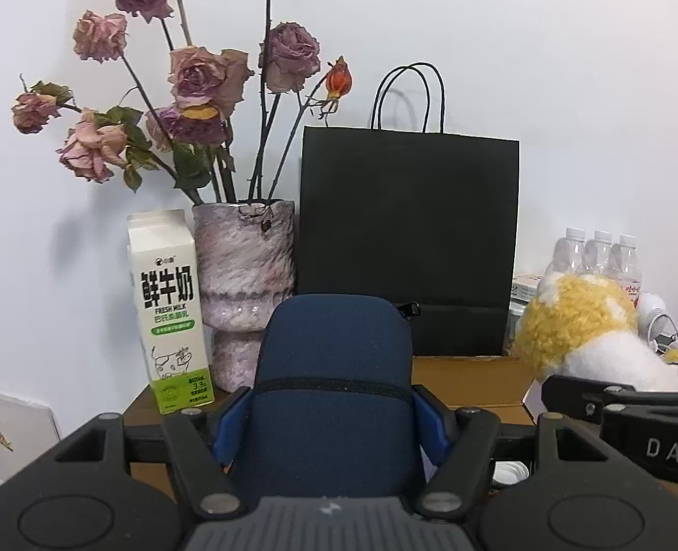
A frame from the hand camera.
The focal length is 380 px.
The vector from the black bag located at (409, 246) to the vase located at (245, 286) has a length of 19 centimeters.
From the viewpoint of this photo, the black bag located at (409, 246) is 42 centimeters away.
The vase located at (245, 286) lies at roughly 41 centimeters from the camera.
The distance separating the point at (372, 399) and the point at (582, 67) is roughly 65 centimeters.
